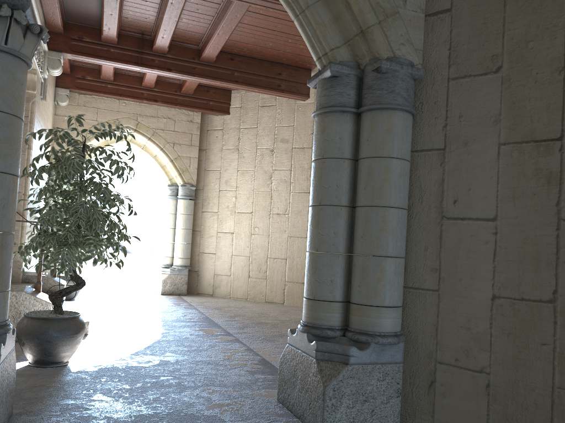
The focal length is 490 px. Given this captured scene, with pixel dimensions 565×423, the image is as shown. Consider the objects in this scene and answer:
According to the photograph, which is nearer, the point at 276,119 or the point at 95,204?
the point at 95,204

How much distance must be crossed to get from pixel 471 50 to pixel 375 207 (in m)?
0.86

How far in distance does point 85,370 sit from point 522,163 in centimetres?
270

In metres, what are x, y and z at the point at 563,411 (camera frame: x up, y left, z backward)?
(-0.71, -1.12, -1.95)

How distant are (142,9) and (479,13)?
4.14m

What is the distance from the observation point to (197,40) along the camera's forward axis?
6.02 metres

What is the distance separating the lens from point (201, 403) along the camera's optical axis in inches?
100

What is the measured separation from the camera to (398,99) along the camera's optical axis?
2.29 meters

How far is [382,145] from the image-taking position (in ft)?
7.50

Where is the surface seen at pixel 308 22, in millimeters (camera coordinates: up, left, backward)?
(1034, -125, -2380)

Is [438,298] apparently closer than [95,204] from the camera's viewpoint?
Yes

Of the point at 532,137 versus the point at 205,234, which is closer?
the point at 532,137

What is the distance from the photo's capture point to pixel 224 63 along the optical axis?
249 inches

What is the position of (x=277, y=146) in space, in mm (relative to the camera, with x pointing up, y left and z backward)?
(1352, 72, -7496)

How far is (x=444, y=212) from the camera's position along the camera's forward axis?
7.63 feet

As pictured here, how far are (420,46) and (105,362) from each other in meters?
2.71

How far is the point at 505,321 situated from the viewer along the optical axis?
2.11 meters

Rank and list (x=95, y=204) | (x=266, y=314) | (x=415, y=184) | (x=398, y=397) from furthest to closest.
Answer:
(x=266, y=314) → (x=95, y=204) → (x=415, y=184) → (x=398, y=397)

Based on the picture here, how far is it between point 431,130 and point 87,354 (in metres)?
2.71

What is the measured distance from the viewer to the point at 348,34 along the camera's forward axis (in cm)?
236

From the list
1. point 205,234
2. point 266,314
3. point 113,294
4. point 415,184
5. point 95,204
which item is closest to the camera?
point 415,184

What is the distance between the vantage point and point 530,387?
2036 millimetres

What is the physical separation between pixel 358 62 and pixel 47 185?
226 cm
